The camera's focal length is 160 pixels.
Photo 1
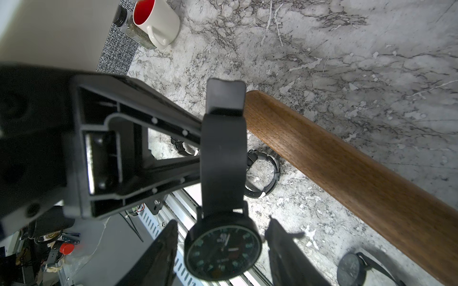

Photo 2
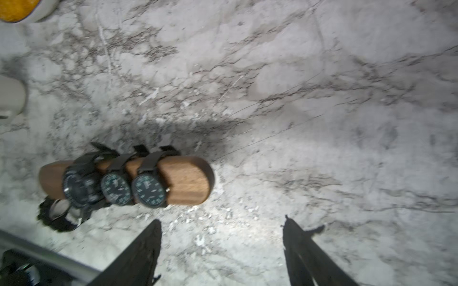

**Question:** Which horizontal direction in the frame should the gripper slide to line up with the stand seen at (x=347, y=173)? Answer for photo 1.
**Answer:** right

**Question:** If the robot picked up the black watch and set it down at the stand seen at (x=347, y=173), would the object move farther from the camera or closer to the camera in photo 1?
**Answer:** farther

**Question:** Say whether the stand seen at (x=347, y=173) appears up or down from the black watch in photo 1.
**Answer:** up

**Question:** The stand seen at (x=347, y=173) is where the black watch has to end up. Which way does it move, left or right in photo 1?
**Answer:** right

